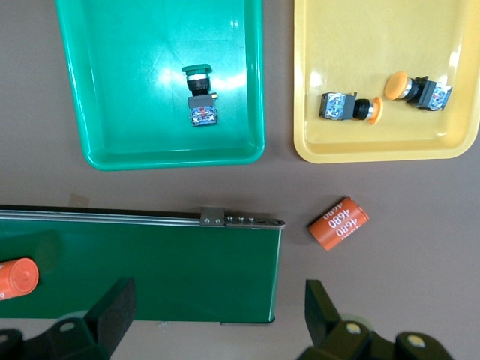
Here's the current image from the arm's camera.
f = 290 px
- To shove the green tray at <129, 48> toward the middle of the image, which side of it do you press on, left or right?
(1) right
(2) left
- (2)
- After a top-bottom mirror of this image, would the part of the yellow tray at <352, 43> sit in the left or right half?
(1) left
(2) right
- (2)
